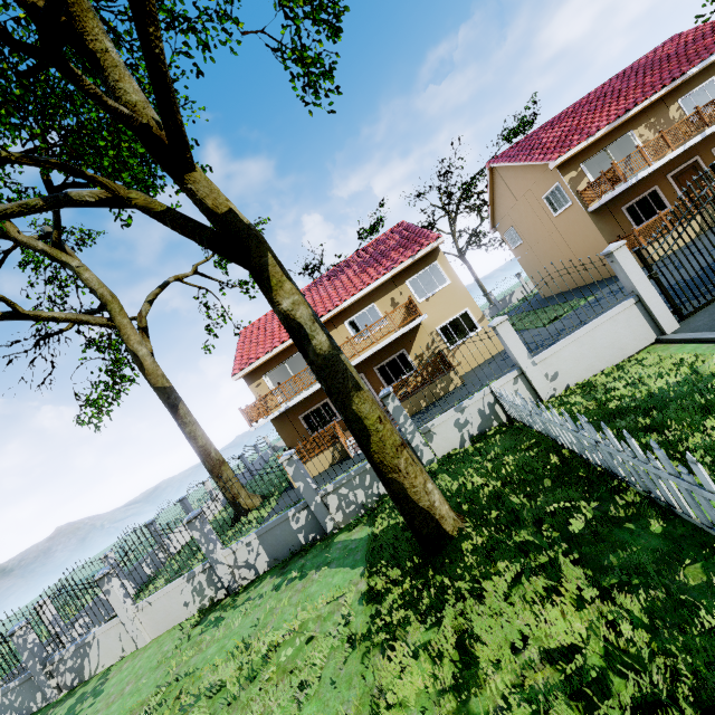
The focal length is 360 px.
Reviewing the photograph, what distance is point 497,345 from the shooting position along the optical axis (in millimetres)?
19047

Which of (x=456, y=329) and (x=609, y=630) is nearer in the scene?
(x=609, y=630)

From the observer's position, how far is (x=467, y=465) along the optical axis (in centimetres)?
780

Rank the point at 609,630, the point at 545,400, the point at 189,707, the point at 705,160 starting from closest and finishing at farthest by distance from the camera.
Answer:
the point at 609,630 → the point at 189,707 → the point at 545,400 → the point at 705,160

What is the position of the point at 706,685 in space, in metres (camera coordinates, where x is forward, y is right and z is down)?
(2.52, 2.46, 2.31)

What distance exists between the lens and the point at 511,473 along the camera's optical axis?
6.44 meters

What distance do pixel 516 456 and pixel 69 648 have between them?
13.6m

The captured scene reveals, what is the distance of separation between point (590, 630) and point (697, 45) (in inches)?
1144

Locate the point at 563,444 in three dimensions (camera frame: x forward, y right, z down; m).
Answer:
(6.26, 3.61, 1.52)

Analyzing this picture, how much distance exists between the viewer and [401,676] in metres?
3.85

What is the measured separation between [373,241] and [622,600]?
22689 millimetres

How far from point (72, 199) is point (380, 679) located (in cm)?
880

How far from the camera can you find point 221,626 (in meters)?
8.11

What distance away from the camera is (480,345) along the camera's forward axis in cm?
1912

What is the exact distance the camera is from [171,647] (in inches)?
340

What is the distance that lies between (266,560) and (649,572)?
899 centimetres

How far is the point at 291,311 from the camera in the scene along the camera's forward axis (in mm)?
6082

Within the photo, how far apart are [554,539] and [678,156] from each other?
22997 millimetres

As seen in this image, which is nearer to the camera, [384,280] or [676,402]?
[676,402]

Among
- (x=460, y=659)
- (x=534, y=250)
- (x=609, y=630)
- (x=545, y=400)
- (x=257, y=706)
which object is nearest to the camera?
(x=609, y=630)

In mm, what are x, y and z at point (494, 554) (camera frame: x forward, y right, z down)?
(4805, 1839, 2650)

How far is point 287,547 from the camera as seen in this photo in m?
9.76

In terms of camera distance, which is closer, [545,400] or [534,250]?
[545,400]
